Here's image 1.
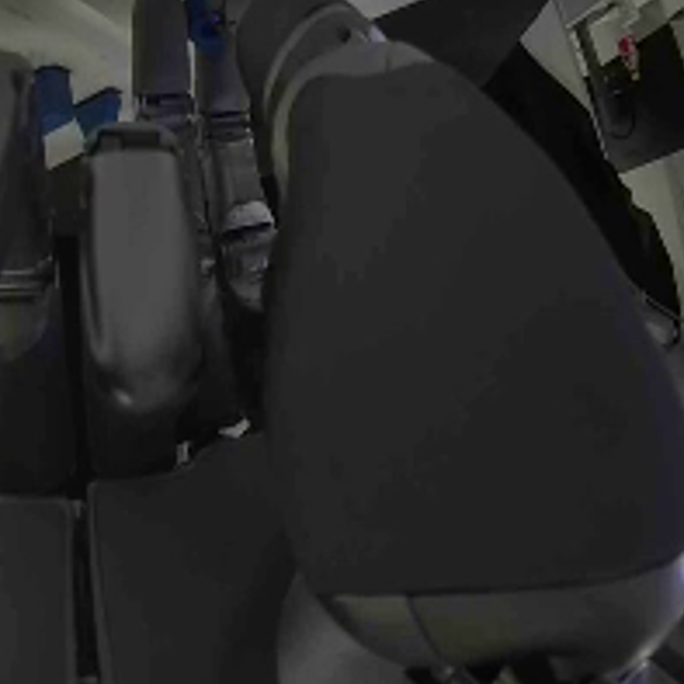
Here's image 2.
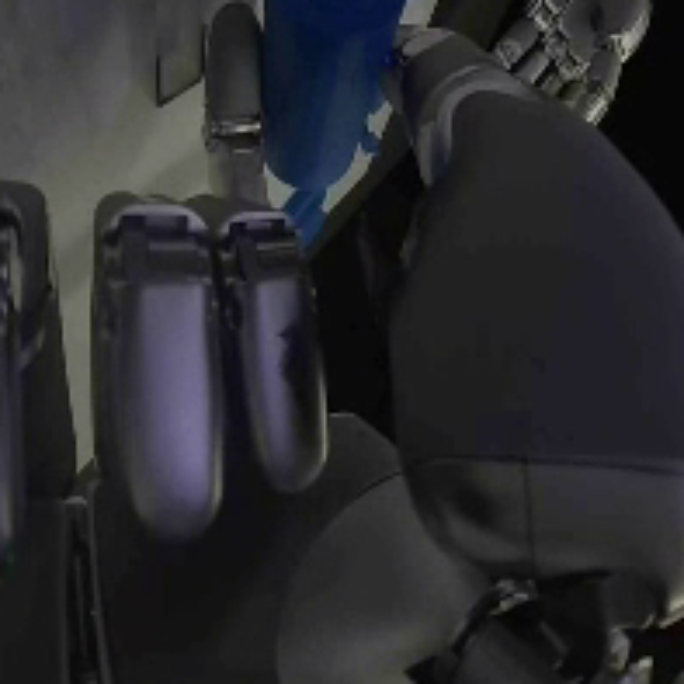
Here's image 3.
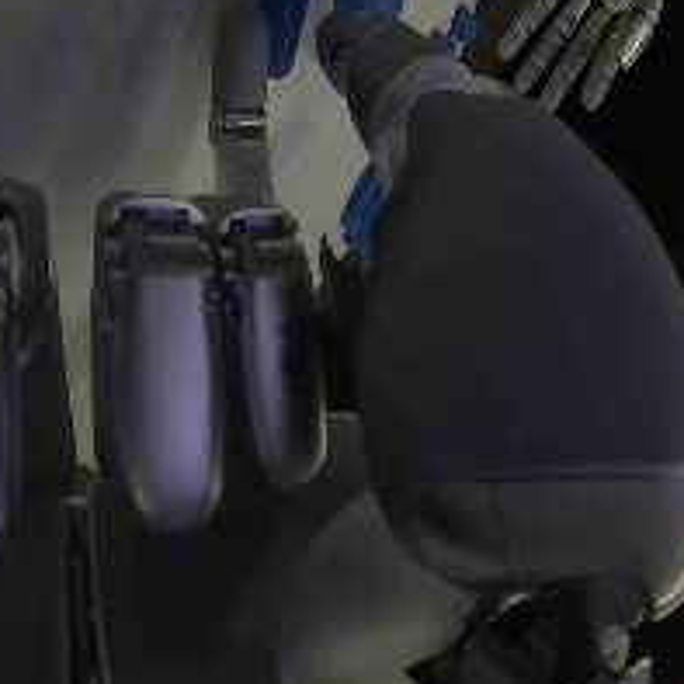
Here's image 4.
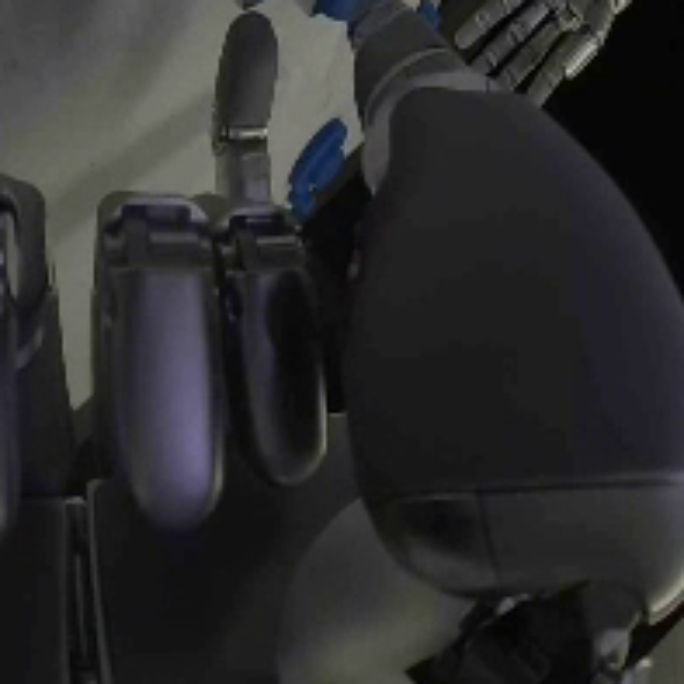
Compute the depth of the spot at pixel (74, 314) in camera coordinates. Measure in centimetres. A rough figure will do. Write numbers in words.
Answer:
Twenty-four centimetres.
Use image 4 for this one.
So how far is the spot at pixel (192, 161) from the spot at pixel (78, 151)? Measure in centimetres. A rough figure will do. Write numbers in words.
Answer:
Eight centimetres.
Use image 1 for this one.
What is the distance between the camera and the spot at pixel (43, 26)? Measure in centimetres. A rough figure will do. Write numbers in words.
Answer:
Twelve centimetres.
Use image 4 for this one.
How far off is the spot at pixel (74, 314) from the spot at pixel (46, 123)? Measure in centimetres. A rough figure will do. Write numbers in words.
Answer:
Thirteen centimetres.
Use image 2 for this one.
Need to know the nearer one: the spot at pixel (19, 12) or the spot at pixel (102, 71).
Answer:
The spot at pixel (19, 12).
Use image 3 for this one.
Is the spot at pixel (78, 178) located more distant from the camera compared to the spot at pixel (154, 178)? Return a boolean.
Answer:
False
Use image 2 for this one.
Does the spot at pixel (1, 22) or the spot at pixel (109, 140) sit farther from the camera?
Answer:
The spot at pixel (109, 140).
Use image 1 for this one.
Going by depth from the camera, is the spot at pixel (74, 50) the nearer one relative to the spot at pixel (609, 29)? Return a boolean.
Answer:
True
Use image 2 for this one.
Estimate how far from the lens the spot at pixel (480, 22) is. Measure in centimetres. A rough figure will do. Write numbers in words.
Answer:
Fifty-three centimetres.
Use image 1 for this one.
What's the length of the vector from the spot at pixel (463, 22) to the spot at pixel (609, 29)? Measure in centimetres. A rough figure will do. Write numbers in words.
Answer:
One hundred forty-four centimetres.
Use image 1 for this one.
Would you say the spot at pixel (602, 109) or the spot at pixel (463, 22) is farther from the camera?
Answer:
The spot at pixel (602, 109).
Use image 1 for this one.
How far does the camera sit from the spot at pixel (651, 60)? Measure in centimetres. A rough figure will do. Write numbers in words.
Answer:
One hundred twenty-six centimetres.
